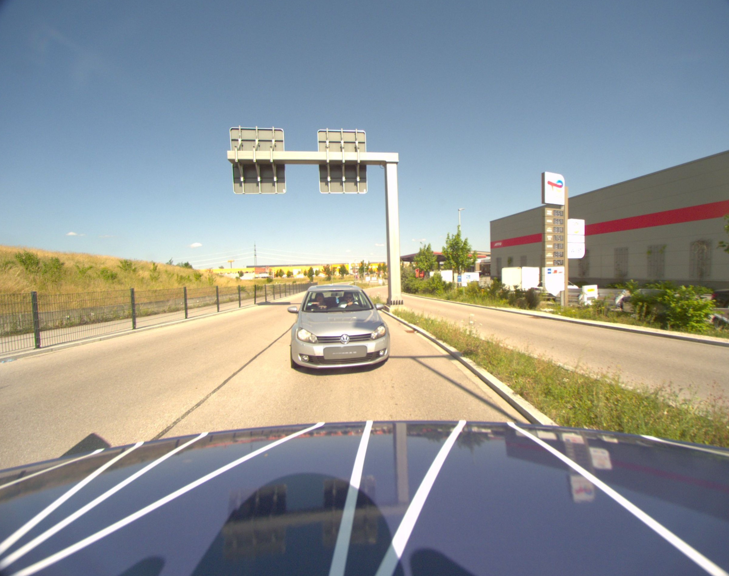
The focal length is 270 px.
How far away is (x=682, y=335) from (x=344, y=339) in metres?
10.4

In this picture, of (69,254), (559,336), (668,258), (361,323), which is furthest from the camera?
(69,254)

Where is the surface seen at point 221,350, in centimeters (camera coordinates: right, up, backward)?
(-358, -155, -698)

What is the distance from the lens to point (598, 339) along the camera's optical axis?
718 cm

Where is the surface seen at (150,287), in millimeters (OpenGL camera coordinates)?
(-18446, 73, -24153)

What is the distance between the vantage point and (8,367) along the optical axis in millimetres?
5810

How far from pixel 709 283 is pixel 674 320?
1638 cm

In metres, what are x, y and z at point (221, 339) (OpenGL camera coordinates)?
(-4.28, -1.53, -8.37)

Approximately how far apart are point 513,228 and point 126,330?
39.2 m

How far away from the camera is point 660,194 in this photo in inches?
784

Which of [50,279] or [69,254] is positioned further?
[69,254]

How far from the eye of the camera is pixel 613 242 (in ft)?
76.9

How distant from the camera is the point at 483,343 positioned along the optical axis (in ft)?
22.0

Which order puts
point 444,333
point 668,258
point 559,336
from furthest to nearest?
point 668,258, point 559,336, point 444,333

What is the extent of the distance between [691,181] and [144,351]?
31.3 meters

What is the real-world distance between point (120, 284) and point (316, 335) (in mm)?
25503

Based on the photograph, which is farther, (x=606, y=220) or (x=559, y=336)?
(x=606, y=220)

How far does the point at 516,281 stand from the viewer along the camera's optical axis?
20.7 m

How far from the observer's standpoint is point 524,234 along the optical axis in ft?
110

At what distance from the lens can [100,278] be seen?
67.4 ft

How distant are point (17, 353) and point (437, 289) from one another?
2182cm

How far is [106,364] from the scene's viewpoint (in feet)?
19.4
